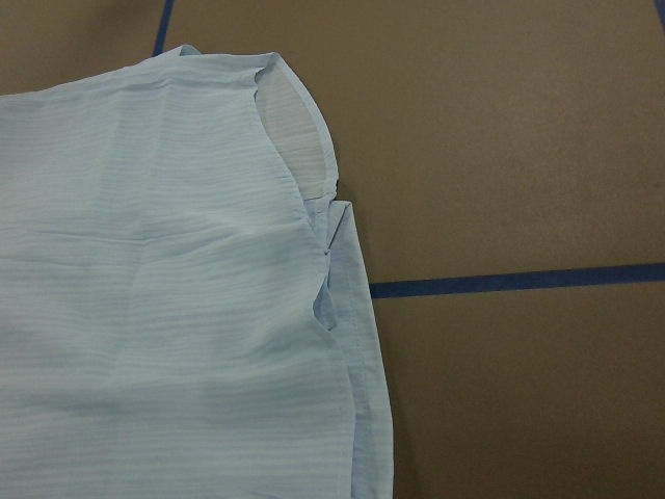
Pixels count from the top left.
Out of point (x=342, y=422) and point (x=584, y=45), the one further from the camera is point (x=584, y=45).
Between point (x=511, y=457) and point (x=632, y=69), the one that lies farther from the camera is point (x=632, y=69).
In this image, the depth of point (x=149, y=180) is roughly 377 millimeters.
